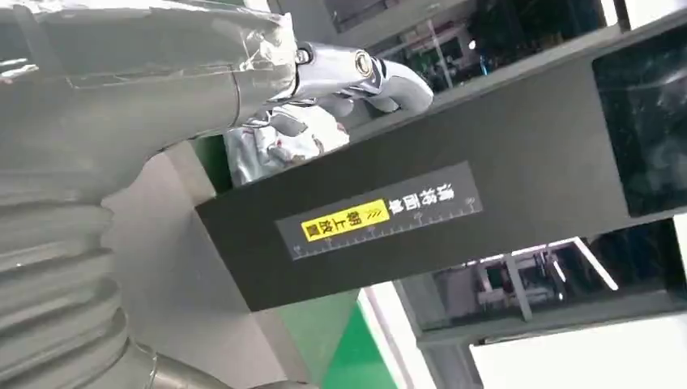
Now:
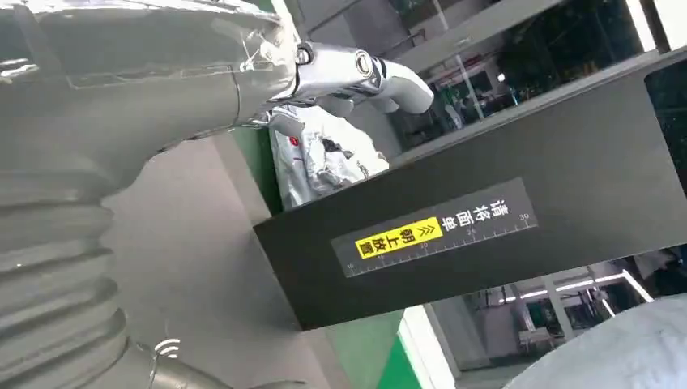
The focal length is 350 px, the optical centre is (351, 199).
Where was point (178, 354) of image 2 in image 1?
hidden
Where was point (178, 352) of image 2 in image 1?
hidden
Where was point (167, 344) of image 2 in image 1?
hidden
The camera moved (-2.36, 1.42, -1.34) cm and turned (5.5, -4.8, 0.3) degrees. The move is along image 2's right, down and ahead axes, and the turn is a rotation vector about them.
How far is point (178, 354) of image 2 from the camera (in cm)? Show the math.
Same point in image 1: hidden, so can't triangulate
Estimated depth ≈ 26.7 cm
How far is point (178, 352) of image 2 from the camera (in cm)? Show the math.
Same point in image 1: hidden, so can't triangulate
Estimated depth ≈ 26.7 cm
